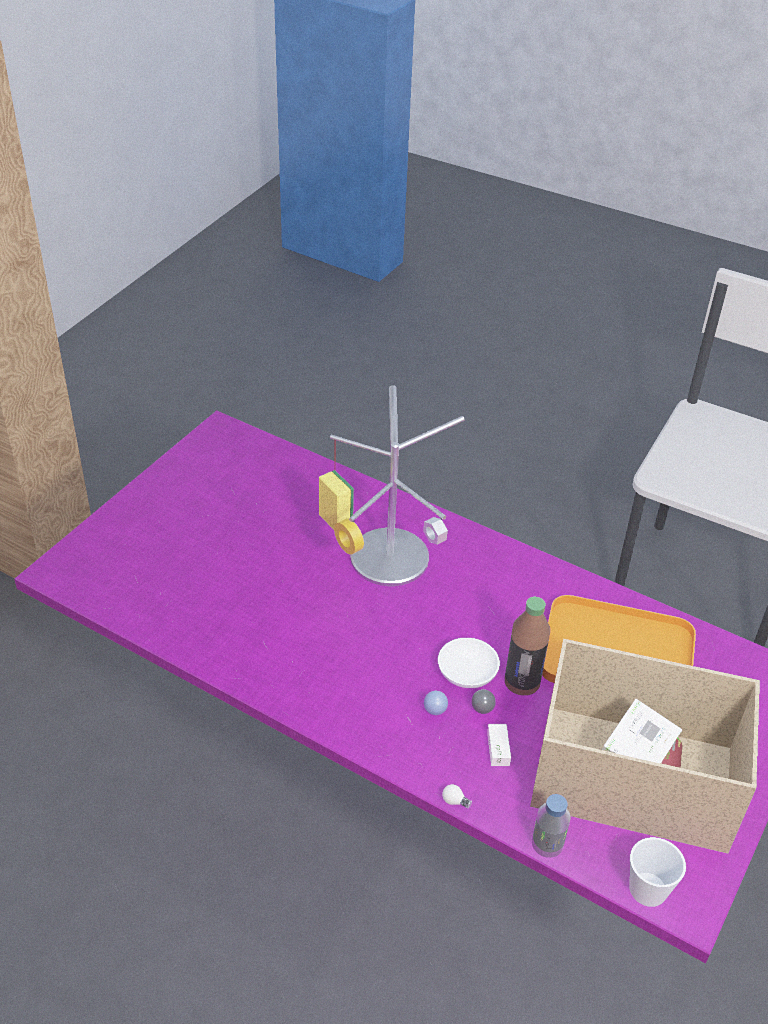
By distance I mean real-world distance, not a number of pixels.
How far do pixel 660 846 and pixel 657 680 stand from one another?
263 mm

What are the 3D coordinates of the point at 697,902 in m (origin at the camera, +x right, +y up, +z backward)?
(0.453, -0.564, -1.700)

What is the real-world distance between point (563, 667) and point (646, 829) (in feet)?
0.900

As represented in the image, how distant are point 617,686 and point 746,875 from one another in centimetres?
100.4

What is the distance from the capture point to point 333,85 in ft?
12.954

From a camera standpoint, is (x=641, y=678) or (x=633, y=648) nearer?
(x=641, y=678)

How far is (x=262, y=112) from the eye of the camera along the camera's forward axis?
15.320ft

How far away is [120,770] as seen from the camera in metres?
2.757

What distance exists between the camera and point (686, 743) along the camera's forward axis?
74.88 inches

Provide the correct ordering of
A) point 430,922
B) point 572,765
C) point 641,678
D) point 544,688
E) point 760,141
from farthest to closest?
point 760,141 → point 430,922 → point 544,688 → point 641,678 → point 572,765

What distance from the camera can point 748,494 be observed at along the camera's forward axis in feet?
9.336

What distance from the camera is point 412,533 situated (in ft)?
7.310

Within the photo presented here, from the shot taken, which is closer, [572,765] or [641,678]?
[572,765]

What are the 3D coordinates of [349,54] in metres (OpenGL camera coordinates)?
(-0.113, 1.494, -3.845)

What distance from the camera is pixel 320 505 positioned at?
211.3 centimetres

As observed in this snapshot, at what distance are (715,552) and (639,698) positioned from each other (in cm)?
158.5

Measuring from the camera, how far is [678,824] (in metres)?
1.744
